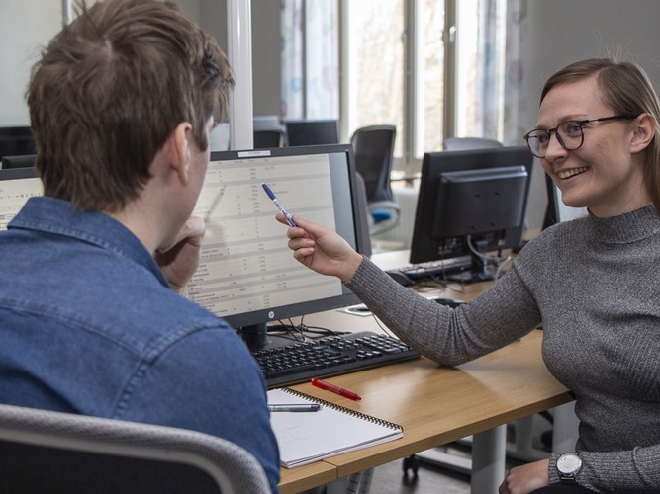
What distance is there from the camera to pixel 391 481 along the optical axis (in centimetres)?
308

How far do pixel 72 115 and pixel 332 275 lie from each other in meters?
0.94

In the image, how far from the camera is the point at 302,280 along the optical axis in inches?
78.1

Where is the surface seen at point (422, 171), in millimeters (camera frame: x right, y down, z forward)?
(269, -221, 2752)

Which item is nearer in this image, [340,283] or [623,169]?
[623,169]

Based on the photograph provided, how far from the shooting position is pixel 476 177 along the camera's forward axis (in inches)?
109

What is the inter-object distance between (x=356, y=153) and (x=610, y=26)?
1.66 metres

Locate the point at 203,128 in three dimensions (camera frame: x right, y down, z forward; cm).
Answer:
(-14, -13, 101)

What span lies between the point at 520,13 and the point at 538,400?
461cm

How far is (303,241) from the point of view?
5.91 ft

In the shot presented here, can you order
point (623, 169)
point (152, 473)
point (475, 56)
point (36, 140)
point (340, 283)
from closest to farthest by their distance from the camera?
point (152, 473) → point (36, 140) → point (623, 169) → point (340, 283) → point (475, 56)

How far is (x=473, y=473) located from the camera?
2.10 m

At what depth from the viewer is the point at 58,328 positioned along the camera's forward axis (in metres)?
0.81

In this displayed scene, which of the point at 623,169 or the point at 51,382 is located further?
the point at 623,169

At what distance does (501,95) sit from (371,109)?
1482 millimetres

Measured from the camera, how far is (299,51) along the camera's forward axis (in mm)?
7439

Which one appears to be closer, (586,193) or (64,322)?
(64,322)

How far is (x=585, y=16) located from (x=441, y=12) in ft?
3.90

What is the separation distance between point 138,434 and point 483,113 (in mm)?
5597

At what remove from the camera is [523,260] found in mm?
1781

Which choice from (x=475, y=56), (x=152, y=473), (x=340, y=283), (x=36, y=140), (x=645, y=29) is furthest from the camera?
(x=475, y=56)

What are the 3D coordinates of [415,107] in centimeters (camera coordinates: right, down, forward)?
(62, -102, 686)

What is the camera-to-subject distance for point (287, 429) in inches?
58.2
